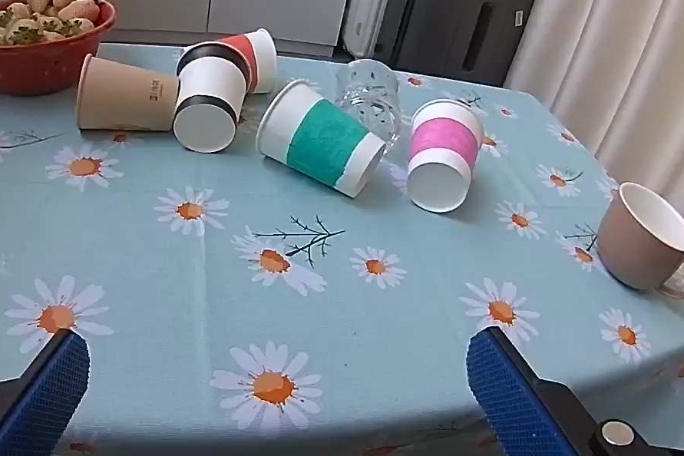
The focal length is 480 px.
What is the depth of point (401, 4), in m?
1.364
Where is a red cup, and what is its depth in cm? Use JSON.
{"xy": [250, 57], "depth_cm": 47.3}
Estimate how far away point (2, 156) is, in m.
0.367
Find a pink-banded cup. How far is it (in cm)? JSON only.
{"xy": [442, 159], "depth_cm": 37.7}
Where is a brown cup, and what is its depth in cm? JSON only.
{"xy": [120, 94], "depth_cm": 38.8}
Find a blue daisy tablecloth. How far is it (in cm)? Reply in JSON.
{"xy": [203, 288], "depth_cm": 30.1}
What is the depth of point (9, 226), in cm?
30.8
